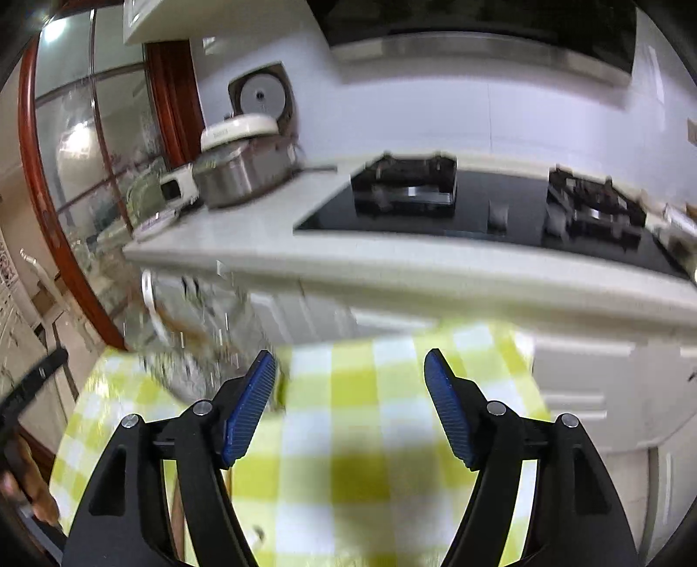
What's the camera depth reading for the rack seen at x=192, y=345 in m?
0.197

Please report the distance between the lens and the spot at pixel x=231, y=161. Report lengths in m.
0.605

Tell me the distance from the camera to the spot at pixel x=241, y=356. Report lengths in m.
0.224

